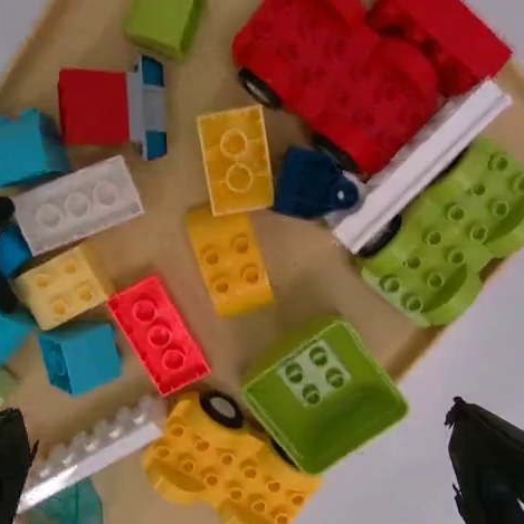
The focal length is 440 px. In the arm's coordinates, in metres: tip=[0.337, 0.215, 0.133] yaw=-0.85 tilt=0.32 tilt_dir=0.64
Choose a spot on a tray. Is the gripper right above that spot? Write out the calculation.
Tray: pixel (78, 34)
Where the gripper would land: (234, 300)
Offset right in the image ≈ -0.078 m
Offset up in the image ≈ 0.137 m
Image right, in the arm's axes = (cos(yaw), sin(yaw)) = (cos(-0.85), sin(-0.85)) = (0.660, -0.751)
Image up, in the arm's axes = (-sin(yaw), cos(yaw)) = (0.751, 0.660)
Move = offset right × image right + offset up × image up = -0.078 × (0.660, -0.751) + 0.137 × (0.751, 0.660) = (0.051, 0.149) m
Target = tip + move = (0.337, 0.215) + (0.051, 0.149) = (0.388, 0.364) m
Length of the move = √(0.051² + 0.149²) = 0.157 m
Lined up (within 0.02 m)? 0.157 ≥ 0.02, so no
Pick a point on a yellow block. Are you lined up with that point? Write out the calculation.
Yellow block: pixel (232, 134)
Where the gripper would land: (234, 300)
Offset right in the image ≈ 0.000 m
Offset up in the image ≈ 0.084 m
Image right, in the arm's axes = (cos(yaw), sin(yaw)) = (cos(-0.85), sin(-0.85)) = (0.660, -0.751)
Image up, in the arm's axes = (-sin(yaw), cos(yaw)) = (0.751, 0.660)
Move = offset right × image right + offset up × image up = 0.000 × (0.660, -0.751) + 0.084 × (0.751, 0.660) = (0.063, 0.055) m
Target = tip + move = (0.337, 0.215) + (0.063, 0.055) = (0.400, 0.270) m
Length of the move = √(0.063² + 0.055²) = 0.084 m
Lined up (within 0.02 m)? 0.084 ≥ 0.02, so no
